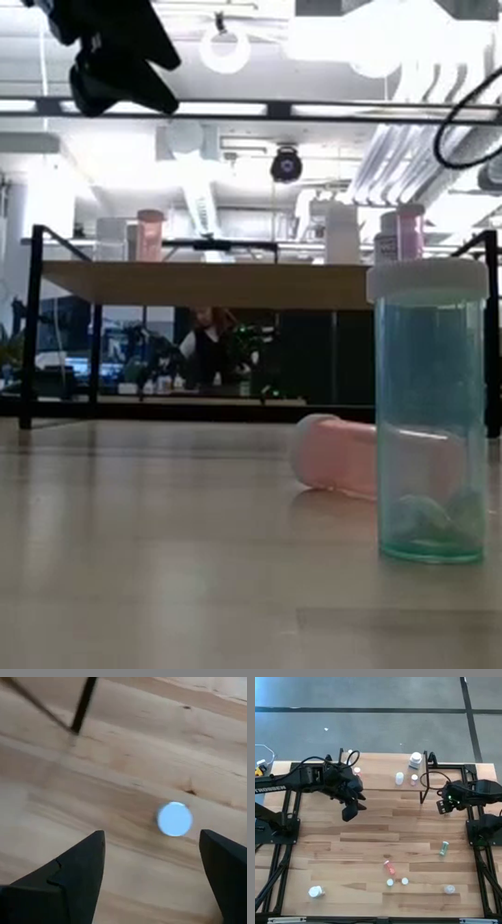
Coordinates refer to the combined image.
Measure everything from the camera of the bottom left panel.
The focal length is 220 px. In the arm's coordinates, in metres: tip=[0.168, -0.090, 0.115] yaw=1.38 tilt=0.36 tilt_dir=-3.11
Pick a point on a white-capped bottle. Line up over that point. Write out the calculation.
White-capped bottle: pixel (175, 819)
Where the gripper would land: (155, 823)
Gap right in the picture ≈ 0.016 m
Gap up in the picture ≈ 0.003 m
Picture right, in the arm's axes = (cos(yaw), sin(yaw)) = (cos(1.38), sin(1.38)) = (0.190, 0.982)
Picture up, in the arm's axes = (-sin(yaw), cos(yaw)) = (-0.982, 0.190)
Move = gap right × picture right + gap up × picture up = 0.016 × (0.190, 0.982) + 0.003 × (-0.982, 0.190) = (0.000, 0.016) m
Target = tip + move = (0.168, -0.090) + (0.000, 0.016) = (0.168, -0.074) m
Length of the move = √(0.000² + 0.016²) = 0.016 m
Lined up already (within 0.02 m)? 0.016 < 0.02, so yes
